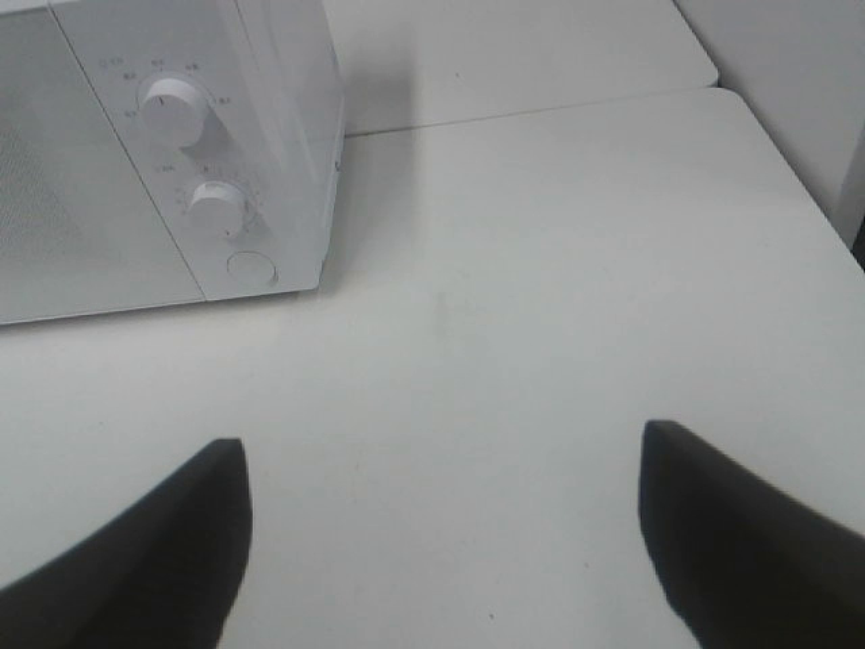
gap fingertips the microwave at (162, 149): 0.401 meters
